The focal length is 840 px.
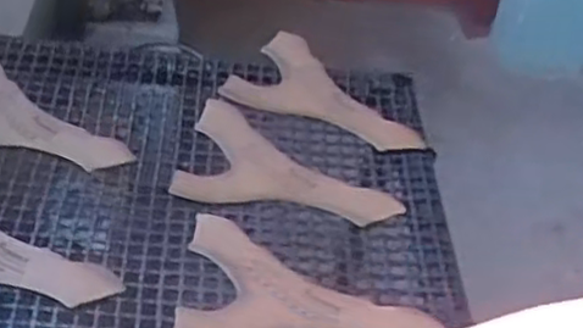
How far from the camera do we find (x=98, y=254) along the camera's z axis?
0.743 m

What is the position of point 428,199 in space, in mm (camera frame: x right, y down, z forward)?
(138, 36, 875)

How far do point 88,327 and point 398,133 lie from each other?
428 millimetres

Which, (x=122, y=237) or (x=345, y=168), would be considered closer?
(x=122, y=237)

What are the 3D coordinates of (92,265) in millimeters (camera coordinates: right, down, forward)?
(-176, 89, 731)

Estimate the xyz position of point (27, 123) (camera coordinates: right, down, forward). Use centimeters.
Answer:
(-27.5, -4.3, 86.2)

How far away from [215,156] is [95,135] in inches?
4.96

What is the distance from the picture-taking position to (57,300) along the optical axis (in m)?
0.694

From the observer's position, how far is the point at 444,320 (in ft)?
2.454

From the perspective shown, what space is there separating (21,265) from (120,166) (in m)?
0.166

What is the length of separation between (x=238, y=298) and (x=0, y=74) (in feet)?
1.281

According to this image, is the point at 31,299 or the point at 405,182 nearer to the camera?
the point at 31,299

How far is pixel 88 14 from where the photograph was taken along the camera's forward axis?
1962mm

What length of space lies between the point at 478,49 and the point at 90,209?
7.084 feet

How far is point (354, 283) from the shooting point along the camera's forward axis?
781mm

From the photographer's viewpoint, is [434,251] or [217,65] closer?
[434,251]

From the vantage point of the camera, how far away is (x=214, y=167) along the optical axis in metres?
0.864

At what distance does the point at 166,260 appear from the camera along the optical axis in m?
0.753

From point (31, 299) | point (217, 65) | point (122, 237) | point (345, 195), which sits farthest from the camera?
point (217, 65)

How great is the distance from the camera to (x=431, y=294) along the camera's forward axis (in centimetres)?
78.0

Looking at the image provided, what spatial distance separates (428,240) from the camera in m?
0.827

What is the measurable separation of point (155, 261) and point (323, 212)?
181 millimetres

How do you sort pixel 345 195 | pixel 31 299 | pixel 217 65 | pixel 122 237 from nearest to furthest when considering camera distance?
pixel 31 299
pixel 122 237
pixel 345 195
pixel 217 65
